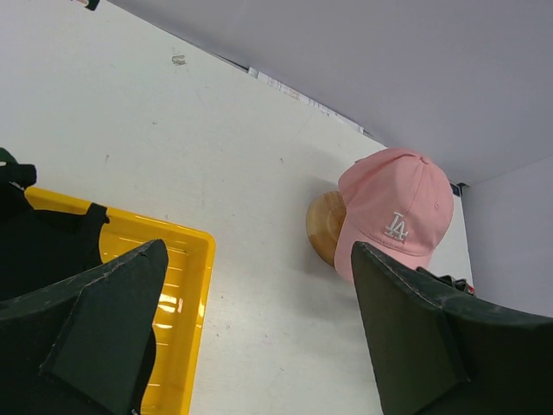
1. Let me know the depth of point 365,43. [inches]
Looks like 25.4 in.
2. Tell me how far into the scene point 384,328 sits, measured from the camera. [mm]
Around 107 mm.
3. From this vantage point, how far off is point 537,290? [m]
Roughly 0.779 m from the viewpoint.
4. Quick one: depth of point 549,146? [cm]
The depth is 81.9 cm.
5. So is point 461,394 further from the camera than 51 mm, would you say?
Yes
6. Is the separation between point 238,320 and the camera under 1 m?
Yes
